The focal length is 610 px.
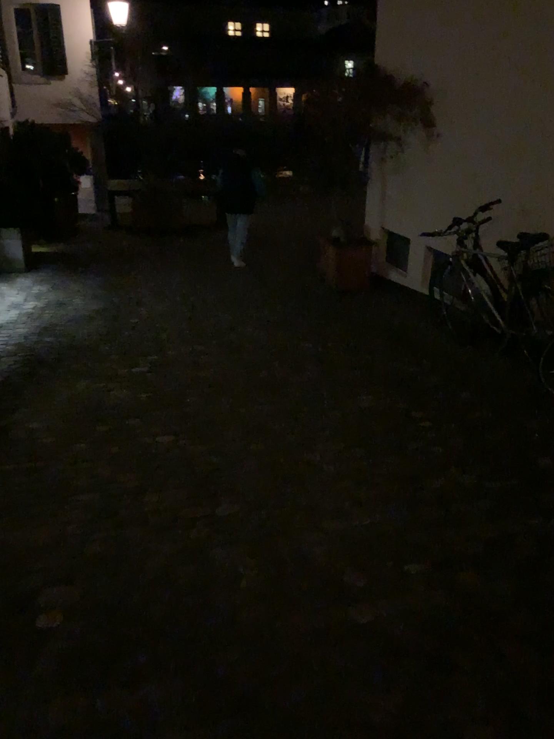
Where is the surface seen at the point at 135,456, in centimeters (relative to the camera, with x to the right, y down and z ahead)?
(-69, 47, 302)

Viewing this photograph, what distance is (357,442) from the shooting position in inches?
128

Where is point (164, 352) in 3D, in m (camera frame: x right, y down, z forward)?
(-0.86, -0.07, 4.73)

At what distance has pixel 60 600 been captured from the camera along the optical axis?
200cm

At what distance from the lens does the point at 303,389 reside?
400 centimetres

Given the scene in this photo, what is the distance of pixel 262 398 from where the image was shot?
3.82 meters

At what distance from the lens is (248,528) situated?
95.8 inches

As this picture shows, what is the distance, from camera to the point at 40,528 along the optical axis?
7.87 feet

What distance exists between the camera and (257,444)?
3170 millimetres

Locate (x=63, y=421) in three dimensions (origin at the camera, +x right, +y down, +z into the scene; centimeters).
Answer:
(-119, 34, 342)

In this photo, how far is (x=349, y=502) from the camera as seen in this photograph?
104 inches

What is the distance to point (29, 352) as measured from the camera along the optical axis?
15.2 feet

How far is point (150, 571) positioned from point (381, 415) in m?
1.84

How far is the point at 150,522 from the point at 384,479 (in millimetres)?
1086

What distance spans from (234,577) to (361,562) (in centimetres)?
46
